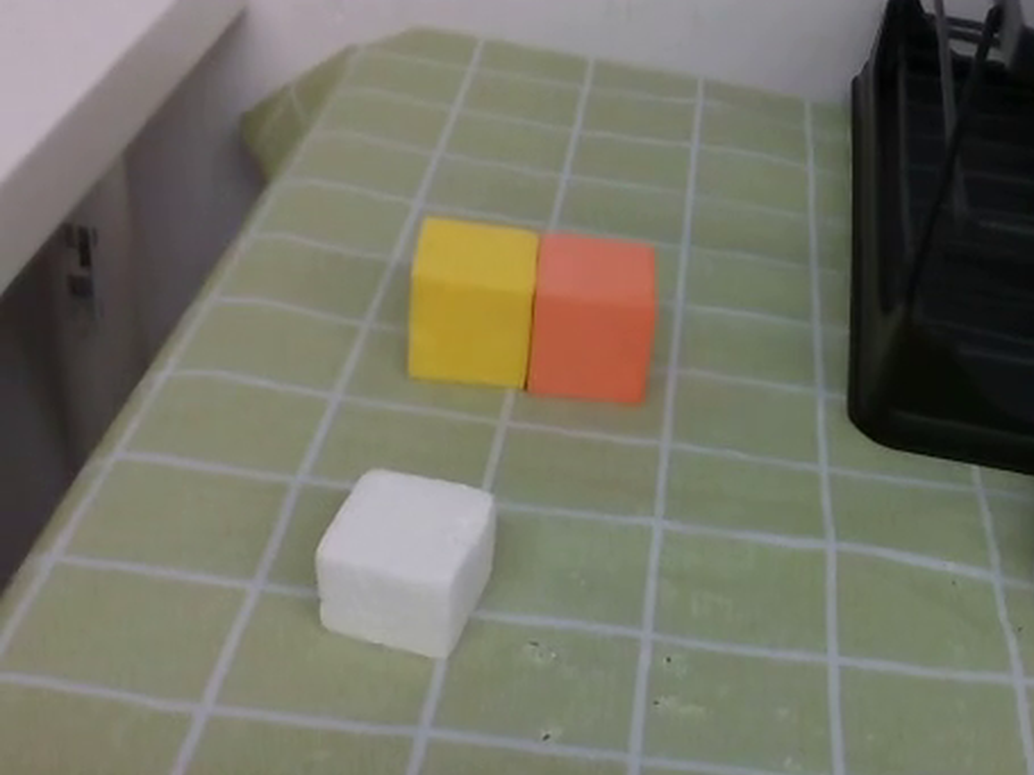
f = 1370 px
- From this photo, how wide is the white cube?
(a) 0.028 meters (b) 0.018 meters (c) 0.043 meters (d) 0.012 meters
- (c)
